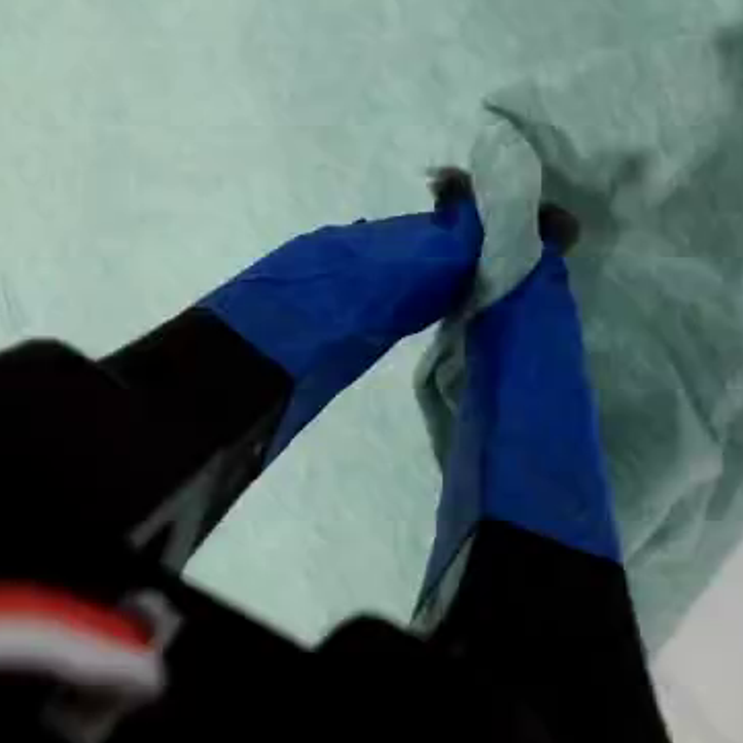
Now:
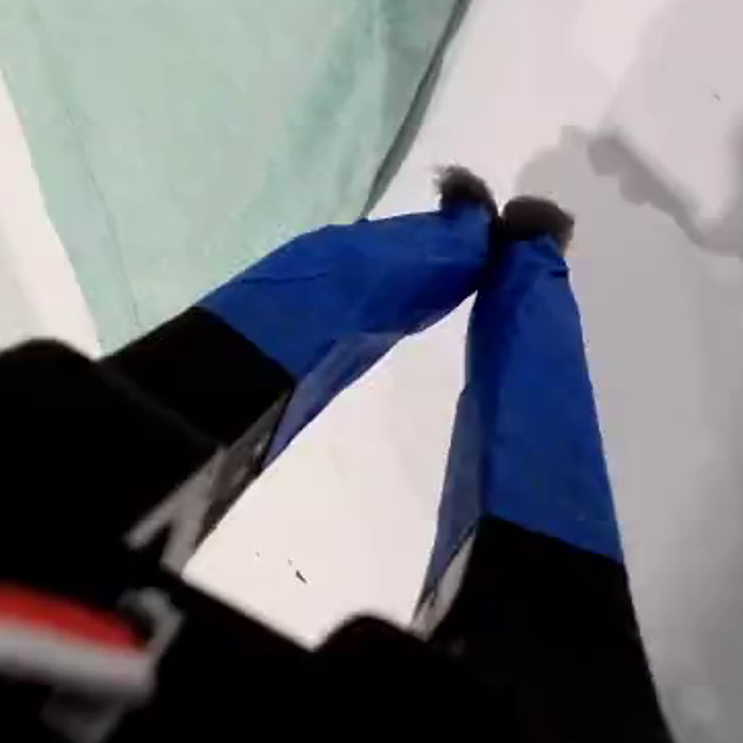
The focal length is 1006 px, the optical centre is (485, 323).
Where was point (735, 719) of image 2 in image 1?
out of view
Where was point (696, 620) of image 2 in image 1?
out of view
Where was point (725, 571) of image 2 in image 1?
out of view
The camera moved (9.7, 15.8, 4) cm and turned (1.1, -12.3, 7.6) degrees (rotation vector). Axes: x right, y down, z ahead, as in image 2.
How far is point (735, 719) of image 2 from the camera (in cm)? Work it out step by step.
Match in image 1: out of view, so can't triangulate
Depth by eye ≈ 23.7 cm
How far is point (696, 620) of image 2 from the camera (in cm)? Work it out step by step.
Match in image 1: out of view, so can't triangulate
Depth by eye ≈ 23.8 cm
